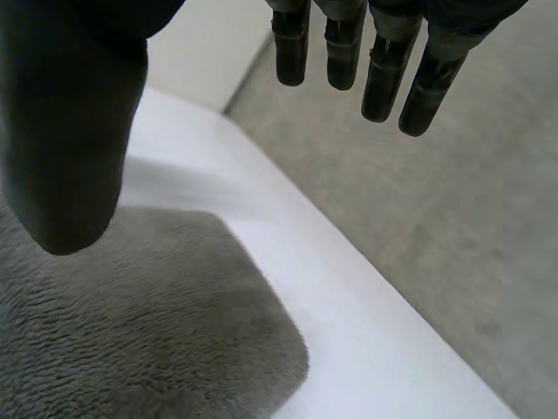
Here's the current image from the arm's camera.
Question: Camera-to-surface at <265, 37> range?
Answer: 866 millimeters

Question: Find out if the surface at <158, 125> is farther than 500 millimeters from the camera
Write 1 for yes and 0 for no.
Answer: 1

Question: does the surface at <353, 351> sit further than 200 millimeters away from the lens
Write 1 for yes and 0 for no.
Answer: 1

Question: So how far away from us is the surface at <538, 257> in this picture?
Answer: 524 millimeters

Question: How far away from the viewer does the surface at <471, 171> sit?
Answer: 587 millimeters

Question: Find the depth of the surface at <316, 104>.
Answer: 785 millimeters

